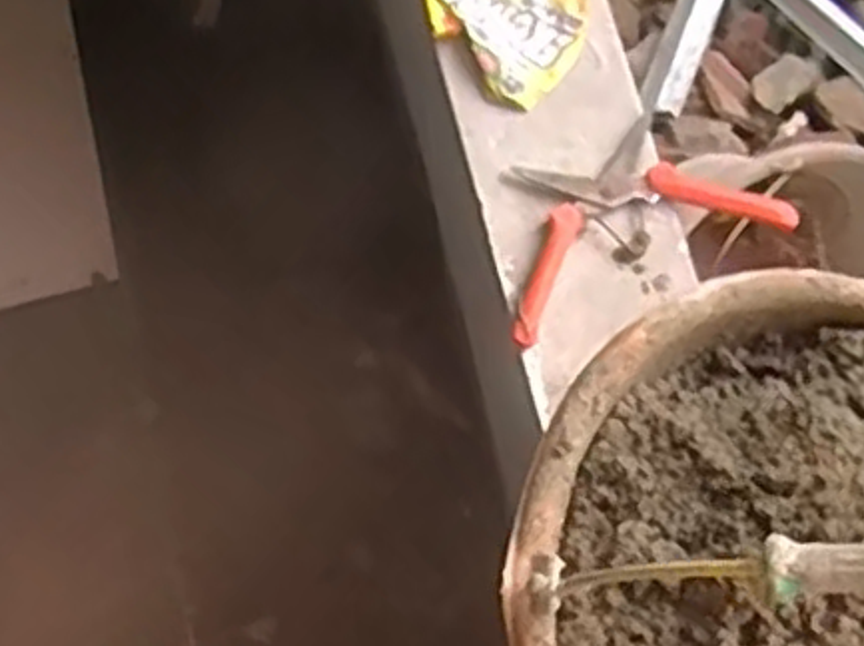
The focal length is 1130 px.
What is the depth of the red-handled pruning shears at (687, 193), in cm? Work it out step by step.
Edge pixels: (512, 335), (796, 211)
Real size parallel to the image plane ≈ 19.9 cm
Apparent size = √((796 - 512)² + (335 - 211)²) = 310 px
Distance from the camera = focal length × real size / apparent size = 1130 × 19.9 / 310 = 72.5 cm
